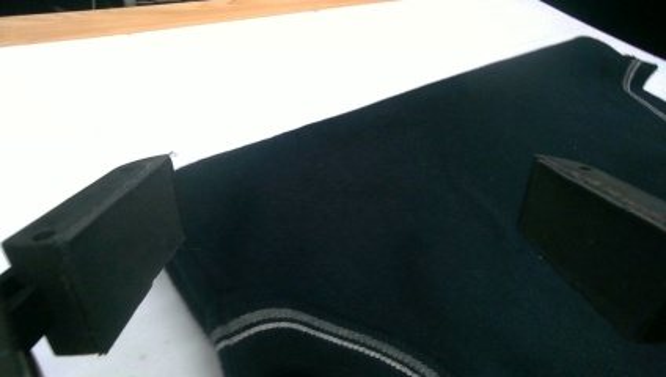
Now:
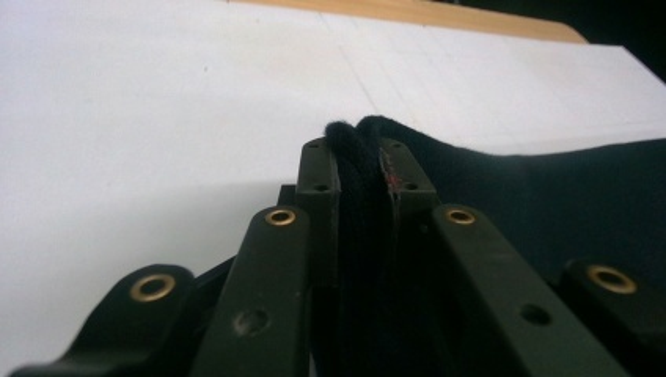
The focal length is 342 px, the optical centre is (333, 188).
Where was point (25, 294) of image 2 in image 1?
out of view
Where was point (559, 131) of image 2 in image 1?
[455, 65]
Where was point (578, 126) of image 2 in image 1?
[473, 57]
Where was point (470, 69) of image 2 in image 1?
[365, 35]
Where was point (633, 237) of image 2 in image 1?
[523, 129]
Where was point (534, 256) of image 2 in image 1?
[435, 163]
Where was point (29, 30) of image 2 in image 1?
out of view
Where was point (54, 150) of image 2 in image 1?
out of view
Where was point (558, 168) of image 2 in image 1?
[447, 91]
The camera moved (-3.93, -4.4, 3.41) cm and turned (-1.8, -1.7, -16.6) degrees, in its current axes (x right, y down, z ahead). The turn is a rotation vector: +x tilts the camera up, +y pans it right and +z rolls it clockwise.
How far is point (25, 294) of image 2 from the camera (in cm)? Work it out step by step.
Match in image 1: out of view, so can't triangulate
Depth ~ 11.7 cm
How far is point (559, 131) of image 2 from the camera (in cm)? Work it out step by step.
Match in image 1: (455, 65)
Lens distortion: small
Corrected for the turn = (455, 65) rotated by (1.8, 1.7, 16.6) degrees = (500, 94)
Shift in x = 500 - 559 = -59 px
Pixels from centre = 500 - 333 = 167 px
Depth = (focal length * move right - pixels from centre * move ahead) / shift = (342 * (-3.93) - 167 * 3.41) / (-59) = (-1344.06 - 569.47) / (-59) = -1913.53 / (-59) = 32.4 cm
